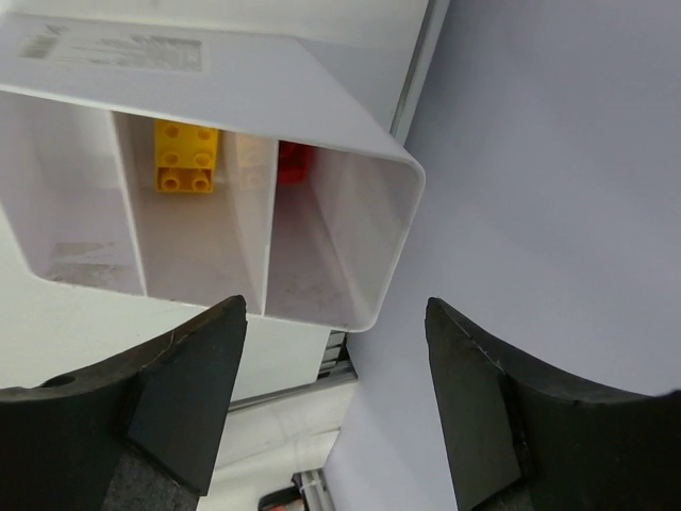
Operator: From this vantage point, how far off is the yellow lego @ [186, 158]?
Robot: 22.6 centimetres
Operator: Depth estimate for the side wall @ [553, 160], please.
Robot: 22.5 centimetres
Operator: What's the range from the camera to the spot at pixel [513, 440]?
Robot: 6.8 centimetres
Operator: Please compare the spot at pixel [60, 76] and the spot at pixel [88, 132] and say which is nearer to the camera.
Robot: The spot at pixel [60, 76]
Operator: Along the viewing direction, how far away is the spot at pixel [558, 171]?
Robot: 22.3 centimetres
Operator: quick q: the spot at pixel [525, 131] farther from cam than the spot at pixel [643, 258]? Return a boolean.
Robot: True
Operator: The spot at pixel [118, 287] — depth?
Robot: 19.4 centimetres
